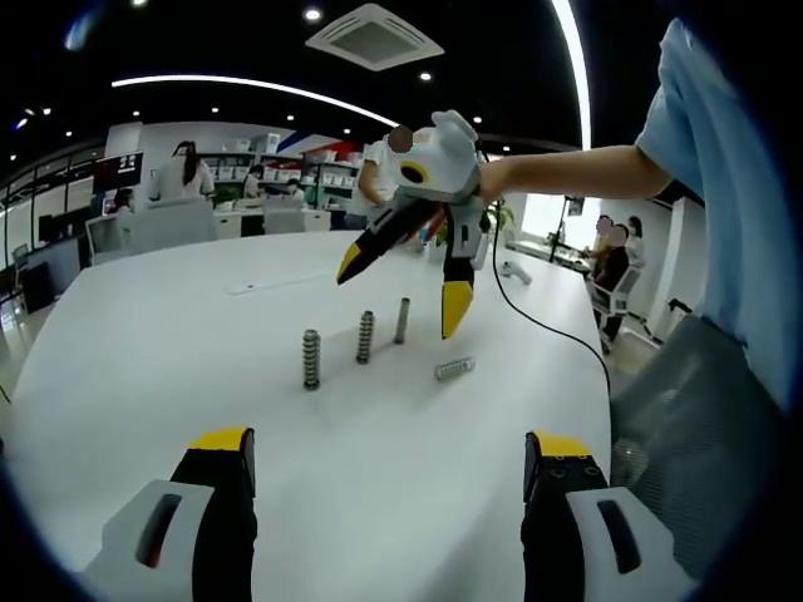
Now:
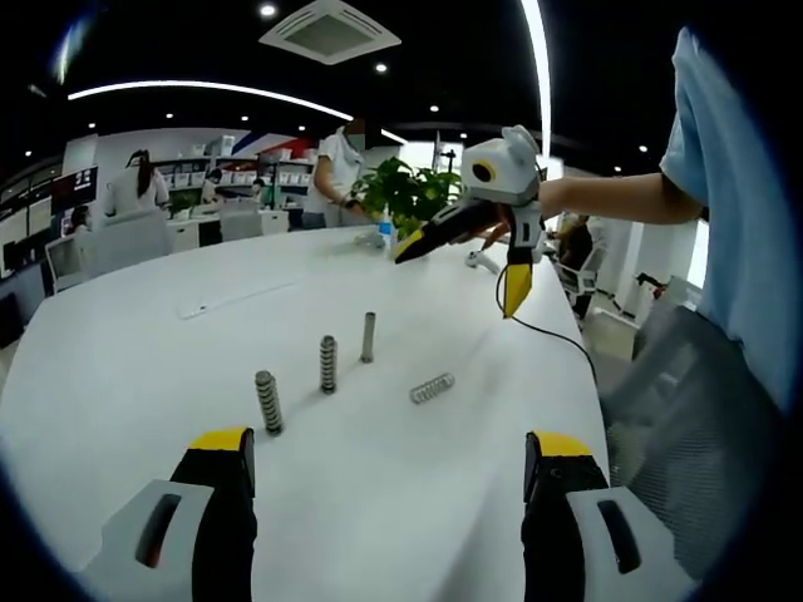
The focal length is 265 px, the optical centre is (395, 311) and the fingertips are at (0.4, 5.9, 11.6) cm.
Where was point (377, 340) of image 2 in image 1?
[409, 324]
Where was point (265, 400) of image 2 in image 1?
[309, 355]
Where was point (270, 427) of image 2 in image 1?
[308, 382]
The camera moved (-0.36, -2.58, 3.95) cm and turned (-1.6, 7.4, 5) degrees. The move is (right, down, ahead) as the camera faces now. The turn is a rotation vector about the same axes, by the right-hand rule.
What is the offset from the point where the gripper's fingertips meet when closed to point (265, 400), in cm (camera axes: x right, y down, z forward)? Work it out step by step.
Match in image 1: (309, 355)
Lens distortion: too large to triangulate
Depth: about 16.8 cm
Right of the camera: about -9.4 cm
Down from the camera: about 6.5 cm
From the fingertips = (right, down, depth) - fingertips = (-9.4, 6.5, 16.8) - (0.4, 5.9, 11.6) = (-9.8, 0.6, 5.2) cm
Would the fingertips close on that exact spot? no
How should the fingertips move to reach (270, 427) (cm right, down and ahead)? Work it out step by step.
Match in image 1: (308, 382)
Lens distortion: too large to triangulate
Depth: about 18.0 cm
Right of the camera: about -10.0 cm
Down from the camera: about 9.2 cm
From the fingertips = (right, down, depth) - fingertips = (-10.0, 9.2, 18.0) - (0.4, 5.9, 11.6) = (-10.4, 3.3, 6.4) cm
Would the fingertips close on that exact spot? no
